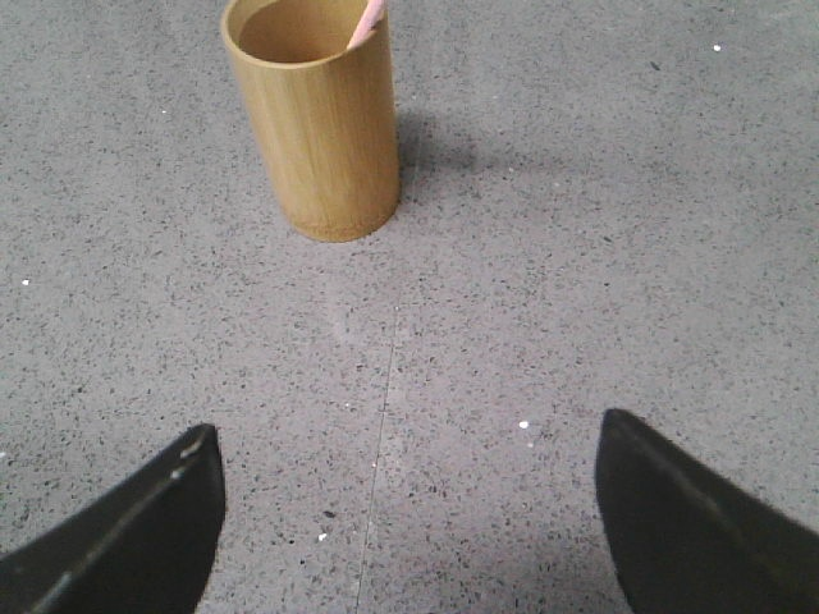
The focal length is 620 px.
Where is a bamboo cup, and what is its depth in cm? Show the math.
Position in the image: (316, 95)
Edge pixels: (251, 123), (393, 112)
Apparent size = √((393 - 251)² + (123 - 112)²) = 142 px
True size ≈ 7.3 cm
Depth = focal length · true size / apparent size = 620 · 7.3 / 142 = 31.9 cm
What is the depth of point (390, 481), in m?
0.307
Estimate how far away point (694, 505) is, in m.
0.082
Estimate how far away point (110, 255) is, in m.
0.395
